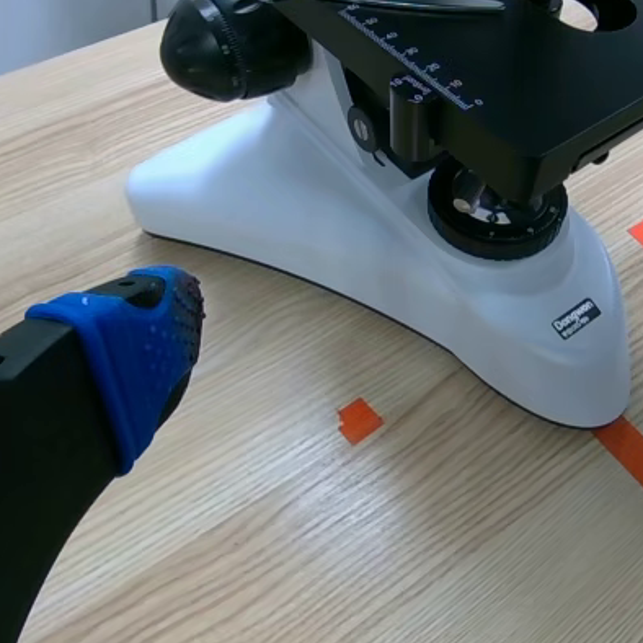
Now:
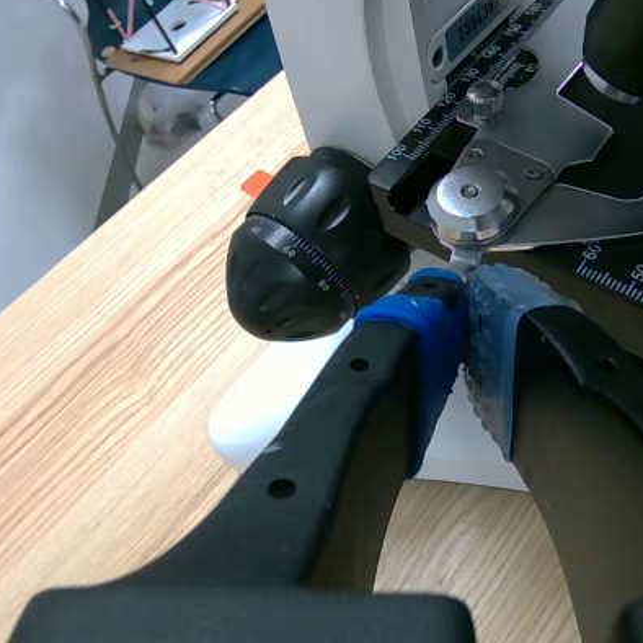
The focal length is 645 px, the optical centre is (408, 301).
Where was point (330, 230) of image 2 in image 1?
[240, 14]
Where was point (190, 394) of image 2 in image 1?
[125, 173]
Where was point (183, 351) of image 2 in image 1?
[132, 144]
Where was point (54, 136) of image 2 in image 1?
[99, 2]
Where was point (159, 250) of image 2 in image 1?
[143, 70]
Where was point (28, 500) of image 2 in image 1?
out of view
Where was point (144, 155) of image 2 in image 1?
hidden
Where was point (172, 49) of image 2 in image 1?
out of view
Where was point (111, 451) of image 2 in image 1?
[49, 193]
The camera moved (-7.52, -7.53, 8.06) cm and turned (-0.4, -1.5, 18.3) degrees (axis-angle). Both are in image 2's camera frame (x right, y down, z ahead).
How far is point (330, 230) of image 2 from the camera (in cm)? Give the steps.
Same point in image 1: (240, 14)
Lens distortion: small
Corrected for the turn = (240, 14) rotated by (0.4, 1.5, -18.3) degrees = (176, 75)
Shift in y = 75 - 230 = -155 px
Pixels from centre = 75 - 301 = -226 px
Depth = (focal length * move down - pixels from centre * move ahead) / shift = (645 * (-7.53) - (-226) * 8.06) / (-155) = (-4856.85 - (-1821.56)) / (-155) = -3035.29 / (-155) = 19.6 cm
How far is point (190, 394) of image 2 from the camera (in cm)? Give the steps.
Same point in image 1: (125, 173)
Lens distortion: small
Corrected for the turn = (125, 173) rotated by (0.4, 1.5, -18.3) degrees = (118, 262)
Shift in y = 262 - 394 = -132 px
Pixels from centre = 262 - 301 = -39 px
Depth = (focal length * move down - pixels from centre * move ahead) / shift = (645 * (-7.53) - (-39) * 8.06) / (-132) = (-4856.85 - (-314.34)) / (-132) = -4542.51 / (-132) = 34.4 cm
